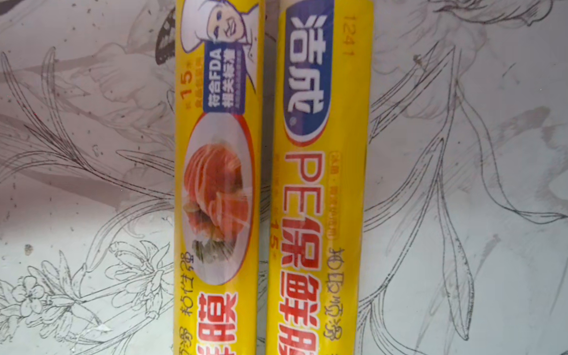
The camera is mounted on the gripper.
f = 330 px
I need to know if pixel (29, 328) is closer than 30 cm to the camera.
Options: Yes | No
Yes
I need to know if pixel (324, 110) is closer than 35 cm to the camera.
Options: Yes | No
Yes
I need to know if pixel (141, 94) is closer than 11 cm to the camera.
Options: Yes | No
No
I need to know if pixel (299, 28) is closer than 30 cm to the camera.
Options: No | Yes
Yes
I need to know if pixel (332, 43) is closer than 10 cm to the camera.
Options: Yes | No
No
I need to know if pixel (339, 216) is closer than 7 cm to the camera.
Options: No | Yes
No
